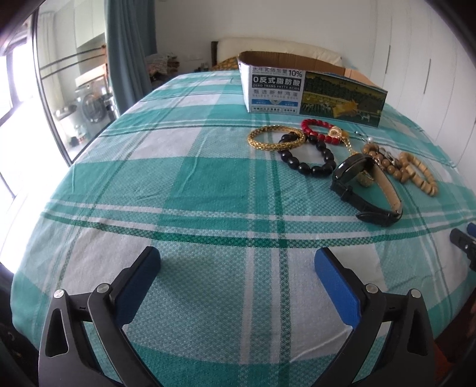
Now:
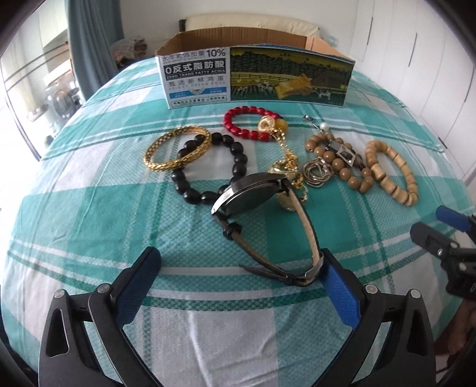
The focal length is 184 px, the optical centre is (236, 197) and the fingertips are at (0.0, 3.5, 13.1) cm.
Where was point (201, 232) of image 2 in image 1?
[314, 193]
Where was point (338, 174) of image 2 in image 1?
[386, 170]
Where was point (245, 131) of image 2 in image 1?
[322, 136]
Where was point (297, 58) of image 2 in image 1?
[349, 86]
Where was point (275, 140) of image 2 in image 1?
[343, 143]
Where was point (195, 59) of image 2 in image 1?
[279, 75]
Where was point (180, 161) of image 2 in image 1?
[291, 144]
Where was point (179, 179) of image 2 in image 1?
[290, 157]
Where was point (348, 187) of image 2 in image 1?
[393, 178]
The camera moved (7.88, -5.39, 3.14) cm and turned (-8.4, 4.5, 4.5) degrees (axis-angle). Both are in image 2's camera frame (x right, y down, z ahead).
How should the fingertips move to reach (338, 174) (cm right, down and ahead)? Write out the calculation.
Same point in image 1: (386, 170)
Lens distortion: too large to triangulate
Depth by eye ≈ 15.0 cm
Right of the camera ≈ 9.4 cm
Down from the camera ≈ -2.1 cm
Offset = (right, down, depth) − fingertips = (9.4, -2.1, 15.0) − (0.0, 3.5, 13.1) = (9.4, -5.6, 1.9) cm
Between the fingers? no
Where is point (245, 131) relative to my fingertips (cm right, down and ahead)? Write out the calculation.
Same point in image 1: (322, 136)
Lens distortion: too large to triangulate
Depth by eye ≈ 17.3 cm
Right of the camera ≈ 0.9 cm
Down from the camera ≈ -6.5 cm
Offset = (right, down, depth) − fingertips = (0.9, -6.5, 17.3) − (0.0, 3.5, 13.1) = (0.9, -10.0, 4.2) cm
Between the fingers? no
